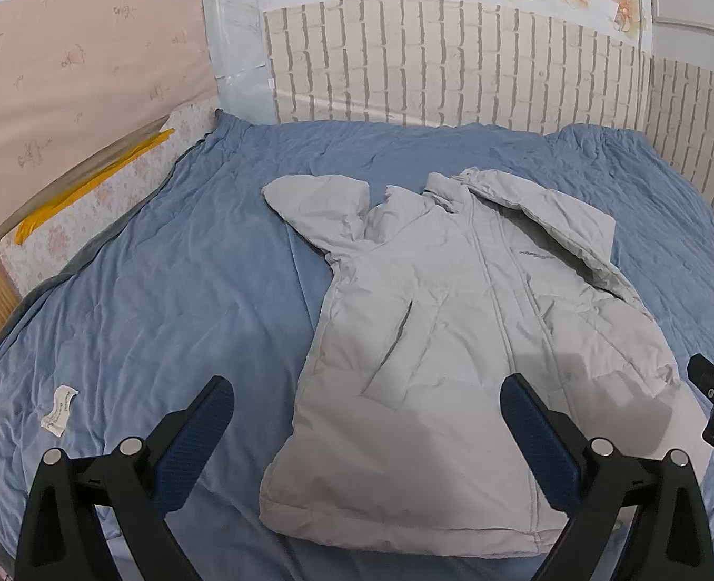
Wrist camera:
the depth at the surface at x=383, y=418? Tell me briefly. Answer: It's 265 mm away.
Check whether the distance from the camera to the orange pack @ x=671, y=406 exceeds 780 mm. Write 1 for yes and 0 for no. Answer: No orange pack in view, so I can't say.
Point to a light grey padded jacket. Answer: x=449, y=352
